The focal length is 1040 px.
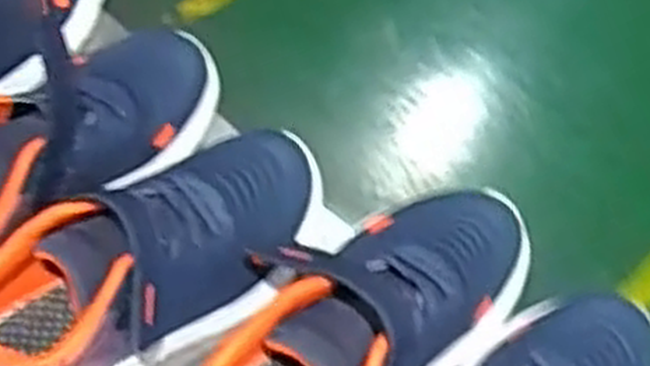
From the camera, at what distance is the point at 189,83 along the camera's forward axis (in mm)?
635

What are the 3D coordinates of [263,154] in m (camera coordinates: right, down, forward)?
(-0.036, -0.017, 0.612)

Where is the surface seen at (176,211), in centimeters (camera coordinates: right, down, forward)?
(-8.1, 1.6, 56.3)

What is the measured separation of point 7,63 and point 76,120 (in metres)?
0.101

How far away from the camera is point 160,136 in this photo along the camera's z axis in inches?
24.16

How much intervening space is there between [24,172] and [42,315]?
0.087m

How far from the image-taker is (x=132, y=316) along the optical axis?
517 mm

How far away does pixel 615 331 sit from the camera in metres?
0.561

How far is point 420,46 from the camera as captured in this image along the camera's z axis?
73.7 centimetres

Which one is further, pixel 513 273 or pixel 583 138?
pixel 583 138

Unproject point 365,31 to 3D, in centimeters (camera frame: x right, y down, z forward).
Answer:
(2.8, -10.7, 74.3)

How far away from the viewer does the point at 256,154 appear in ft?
2.002

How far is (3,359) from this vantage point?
1.596 feet

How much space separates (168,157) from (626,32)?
1.162ft

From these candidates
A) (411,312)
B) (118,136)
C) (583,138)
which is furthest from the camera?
(583,138)

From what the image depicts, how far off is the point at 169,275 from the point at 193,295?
29 mm

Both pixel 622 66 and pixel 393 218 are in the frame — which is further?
pixel 622 66

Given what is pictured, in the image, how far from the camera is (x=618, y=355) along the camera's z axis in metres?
0.555

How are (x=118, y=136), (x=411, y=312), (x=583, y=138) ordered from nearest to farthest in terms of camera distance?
(x=411, y=312) → (x=118, y=136) → (x=583, y=138)

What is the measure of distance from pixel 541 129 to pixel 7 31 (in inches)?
14.06

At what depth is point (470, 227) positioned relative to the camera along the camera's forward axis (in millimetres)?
603

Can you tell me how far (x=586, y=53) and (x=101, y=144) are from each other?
0.360 m
